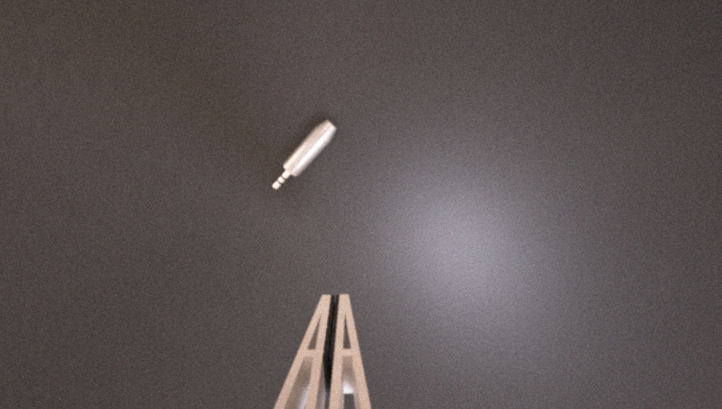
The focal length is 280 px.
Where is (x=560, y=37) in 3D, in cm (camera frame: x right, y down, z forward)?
(9.4, -7.8, 13.0)

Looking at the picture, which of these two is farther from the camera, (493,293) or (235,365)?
(235,365)

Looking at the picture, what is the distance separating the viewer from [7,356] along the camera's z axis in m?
0.208

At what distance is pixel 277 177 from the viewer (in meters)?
0.156

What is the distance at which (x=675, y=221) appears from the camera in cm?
16.1

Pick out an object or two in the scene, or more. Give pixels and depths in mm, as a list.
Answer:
- plug (307, 151): 140 mm

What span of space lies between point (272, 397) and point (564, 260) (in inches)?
9.16

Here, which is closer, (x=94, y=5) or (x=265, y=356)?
(x=94, y=5)

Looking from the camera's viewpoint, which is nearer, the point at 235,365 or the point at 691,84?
the point at 691,84

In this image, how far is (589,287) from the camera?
0.178 meters

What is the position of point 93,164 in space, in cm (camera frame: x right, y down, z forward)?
(-15.0, -2.3, 15.5)

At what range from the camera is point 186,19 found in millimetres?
130

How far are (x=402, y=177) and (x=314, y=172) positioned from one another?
49 millimetres

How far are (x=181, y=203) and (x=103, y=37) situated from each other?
0.087 meters

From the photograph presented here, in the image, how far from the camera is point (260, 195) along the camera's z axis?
0.524 feet

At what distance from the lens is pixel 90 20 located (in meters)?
0.131

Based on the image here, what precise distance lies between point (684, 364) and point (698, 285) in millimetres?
70

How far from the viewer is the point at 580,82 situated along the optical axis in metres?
0.137
